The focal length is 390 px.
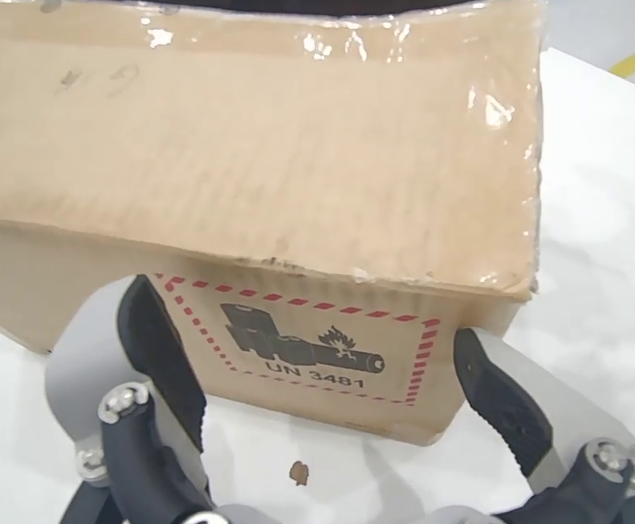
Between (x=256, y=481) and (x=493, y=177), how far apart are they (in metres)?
0.209

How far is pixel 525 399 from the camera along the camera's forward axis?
0.084m

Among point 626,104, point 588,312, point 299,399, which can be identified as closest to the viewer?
point 299,399

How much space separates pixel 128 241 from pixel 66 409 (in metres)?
0.057

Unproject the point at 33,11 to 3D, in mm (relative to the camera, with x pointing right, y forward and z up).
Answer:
(-129, 180, 113)

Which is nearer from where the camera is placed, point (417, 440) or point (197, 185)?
point (197, 185)

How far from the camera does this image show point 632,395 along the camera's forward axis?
0.225m

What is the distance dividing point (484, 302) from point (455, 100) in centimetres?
6.9

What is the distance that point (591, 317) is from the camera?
262mm

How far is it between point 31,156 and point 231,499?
0.648 feet

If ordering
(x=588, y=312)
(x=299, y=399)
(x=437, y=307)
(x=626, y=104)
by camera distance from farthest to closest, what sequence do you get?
(x=626, y=104) → (x=588, y=312) → (x=299, y=399) → (x=437, y=307)

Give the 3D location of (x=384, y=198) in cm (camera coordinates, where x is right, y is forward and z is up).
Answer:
(2.0, 11.3, 1.9)

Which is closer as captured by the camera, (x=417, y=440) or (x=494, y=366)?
(x=494, y=366)

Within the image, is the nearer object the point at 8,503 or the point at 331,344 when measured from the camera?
the point at 331,344

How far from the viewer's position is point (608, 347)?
0.810 feet

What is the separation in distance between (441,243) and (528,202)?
29 mm

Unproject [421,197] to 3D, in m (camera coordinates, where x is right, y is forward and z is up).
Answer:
(0.030, 0.111, 0.019)

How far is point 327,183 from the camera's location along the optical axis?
118mm

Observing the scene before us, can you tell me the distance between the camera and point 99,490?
0.080 meters

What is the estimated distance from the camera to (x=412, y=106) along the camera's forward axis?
0.416ft

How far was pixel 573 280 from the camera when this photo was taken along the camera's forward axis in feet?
0.927

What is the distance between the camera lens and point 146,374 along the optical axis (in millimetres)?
86

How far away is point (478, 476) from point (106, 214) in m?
0.227
